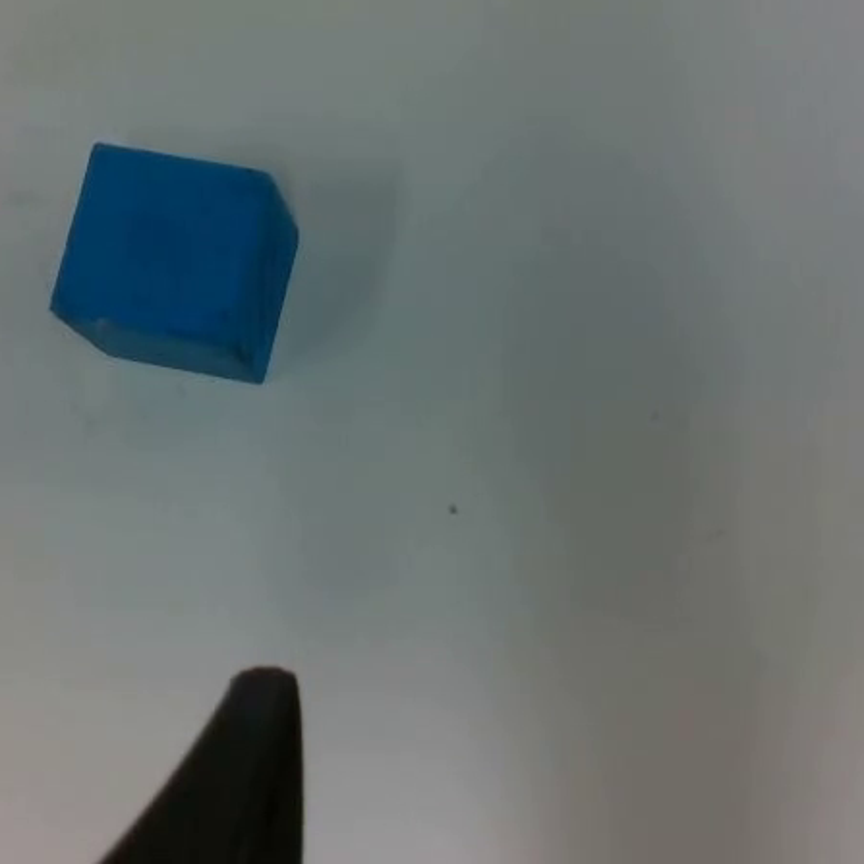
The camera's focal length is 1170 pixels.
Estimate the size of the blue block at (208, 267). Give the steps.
Real size ≈ 6.6 cm
Opposite edges: (68, 239), (287, 283)
Size in pixels = √((287 - 68)² + (283 - 239)²) = 223 px
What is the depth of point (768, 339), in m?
0.339
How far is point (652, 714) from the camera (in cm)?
32.4
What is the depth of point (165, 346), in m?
0.327
